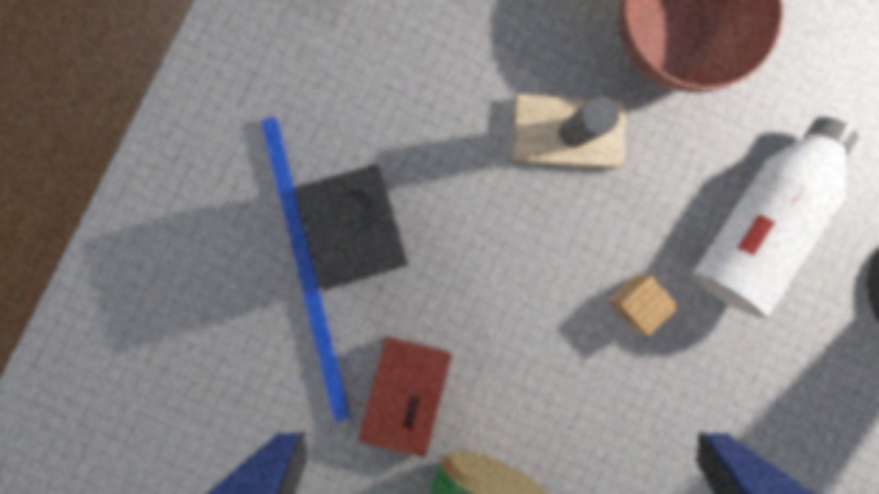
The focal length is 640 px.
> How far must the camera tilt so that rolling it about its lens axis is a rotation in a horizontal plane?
3°.
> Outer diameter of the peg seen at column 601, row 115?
0.9 inches.
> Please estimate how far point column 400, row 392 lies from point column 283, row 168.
6.4 inches.
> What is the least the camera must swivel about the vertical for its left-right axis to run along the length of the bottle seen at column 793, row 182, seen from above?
55°.
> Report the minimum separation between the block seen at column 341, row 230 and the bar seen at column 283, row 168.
0.3 inches.
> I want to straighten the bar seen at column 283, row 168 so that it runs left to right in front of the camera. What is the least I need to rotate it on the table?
76°.
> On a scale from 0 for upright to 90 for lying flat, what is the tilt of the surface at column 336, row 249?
90°.
